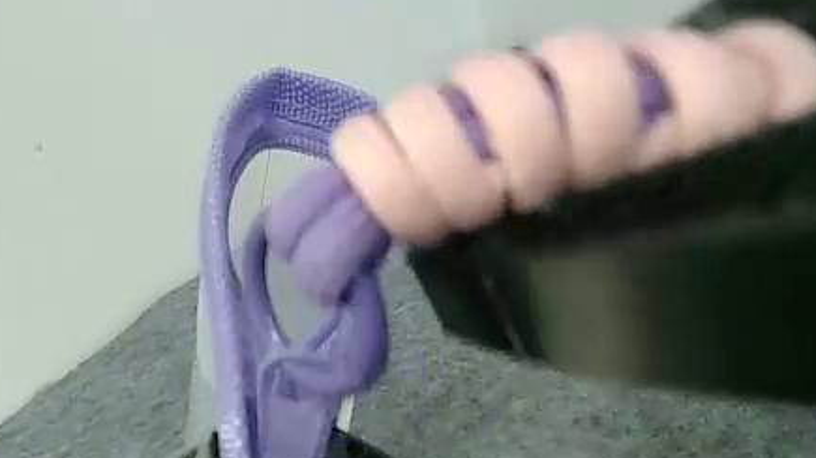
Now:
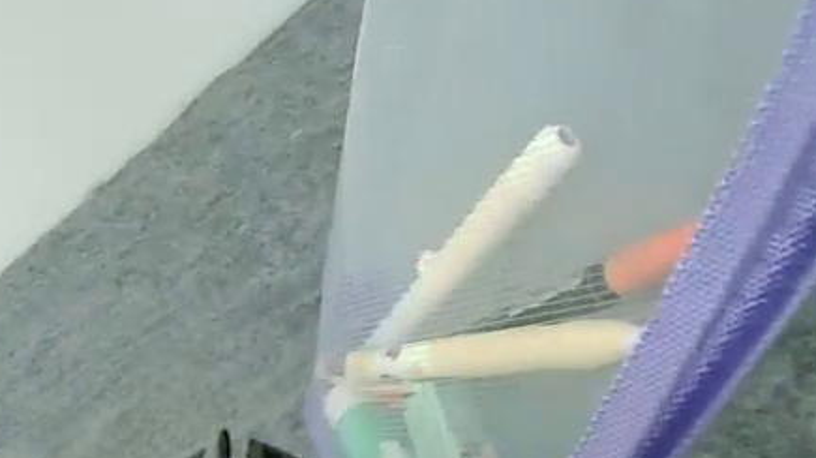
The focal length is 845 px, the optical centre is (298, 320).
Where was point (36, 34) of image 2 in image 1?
[2, 246]
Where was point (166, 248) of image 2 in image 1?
[105, 452]
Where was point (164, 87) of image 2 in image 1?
[118, 298]
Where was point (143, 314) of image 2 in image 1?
out of view
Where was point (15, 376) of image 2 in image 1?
out of view
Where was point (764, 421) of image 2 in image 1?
out of view
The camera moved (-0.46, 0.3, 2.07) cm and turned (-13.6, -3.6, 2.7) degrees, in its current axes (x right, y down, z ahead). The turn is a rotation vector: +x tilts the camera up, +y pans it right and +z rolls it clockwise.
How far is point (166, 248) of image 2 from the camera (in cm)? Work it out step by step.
Match in image 1: (105, 452)
Lens distortion: small
Without the rotation = (105, 452) rotated by (13.6, 3.6, -2.7) degrees = (164, 257)
Shift in y = 257 - 248 = 9 px, too small to triangulate
Estimated depth: about 44.5 cm
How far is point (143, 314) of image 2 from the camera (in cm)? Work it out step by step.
Match in image 1: out of view, so can't triangulate
Estimated depth: about 41.4 cm
